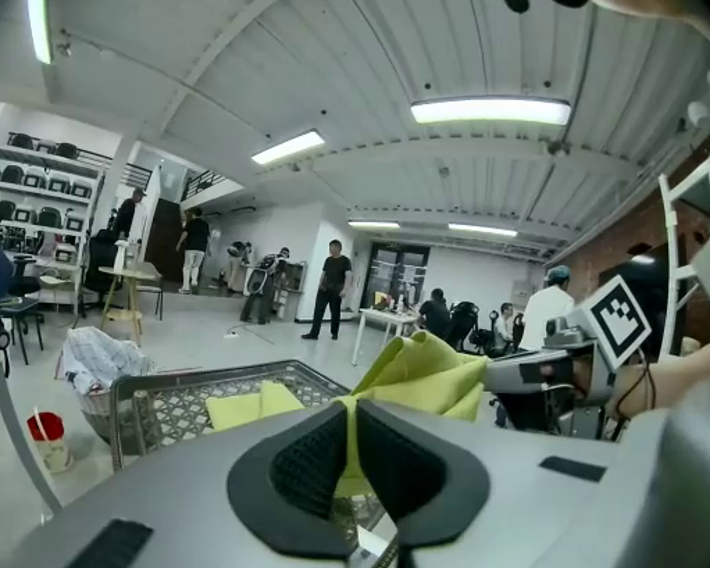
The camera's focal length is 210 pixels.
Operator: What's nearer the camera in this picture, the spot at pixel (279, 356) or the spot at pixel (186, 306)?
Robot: spot at pixel (279, 356)
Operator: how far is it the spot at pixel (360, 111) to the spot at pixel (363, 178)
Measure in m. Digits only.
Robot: 1.45
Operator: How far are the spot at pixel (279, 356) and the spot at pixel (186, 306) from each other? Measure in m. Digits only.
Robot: 2.26
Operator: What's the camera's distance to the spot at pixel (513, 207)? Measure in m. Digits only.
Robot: 2.97
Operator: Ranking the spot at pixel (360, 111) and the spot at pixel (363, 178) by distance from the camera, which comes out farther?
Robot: spot at pixel (363, 178)
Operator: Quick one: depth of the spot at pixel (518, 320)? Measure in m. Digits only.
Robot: 2.13
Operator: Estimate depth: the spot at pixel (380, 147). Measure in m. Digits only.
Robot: 2.44
